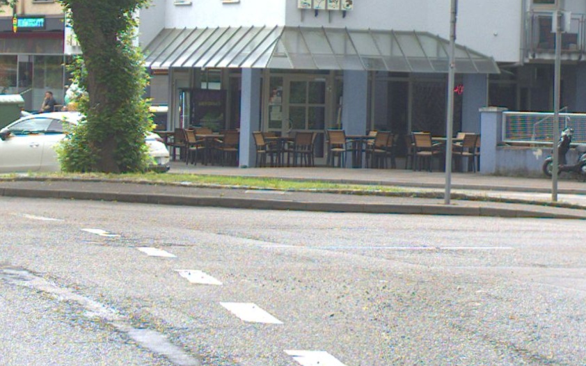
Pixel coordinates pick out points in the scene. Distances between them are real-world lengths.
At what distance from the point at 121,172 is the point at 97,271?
19.3m

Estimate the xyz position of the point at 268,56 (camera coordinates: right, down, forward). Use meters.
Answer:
(-0.59, -2.98, 56.40)

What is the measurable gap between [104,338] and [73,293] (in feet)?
10.8

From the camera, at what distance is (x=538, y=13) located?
5835 centimetres

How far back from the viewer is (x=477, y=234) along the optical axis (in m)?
27.8

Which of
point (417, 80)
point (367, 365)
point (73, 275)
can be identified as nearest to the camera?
point (367, 365)

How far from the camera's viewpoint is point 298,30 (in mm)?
56648

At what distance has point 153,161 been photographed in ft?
128

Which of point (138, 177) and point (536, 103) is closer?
point (138, 177)

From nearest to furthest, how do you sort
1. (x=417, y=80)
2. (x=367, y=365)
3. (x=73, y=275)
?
(x=367, y=365), (x=73, y=275), (x=417, y=80)

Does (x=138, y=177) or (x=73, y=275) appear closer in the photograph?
(x=73, y=275)

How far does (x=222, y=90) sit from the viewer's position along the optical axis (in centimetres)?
6309

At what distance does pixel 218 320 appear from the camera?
15600mm

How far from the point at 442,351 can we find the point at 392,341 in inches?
17.8

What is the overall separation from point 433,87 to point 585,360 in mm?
46129

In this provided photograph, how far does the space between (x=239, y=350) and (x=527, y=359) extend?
1720 mm

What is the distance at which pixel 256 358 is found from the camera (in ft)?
44.0

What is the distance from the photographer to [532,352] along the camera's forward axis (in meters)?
14.5

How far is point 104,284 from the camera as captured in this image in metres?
18.2

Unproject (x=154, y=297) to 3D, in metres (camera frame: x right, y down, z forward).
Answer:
(-0.99, 0.82, 17.08)

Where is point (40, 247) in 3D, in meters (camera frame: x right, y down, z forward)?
(-2.34, 0.59, 22.08)

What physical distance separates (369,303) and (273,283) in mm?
1570

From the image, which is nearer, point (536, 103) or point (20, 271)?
point (20, 271)
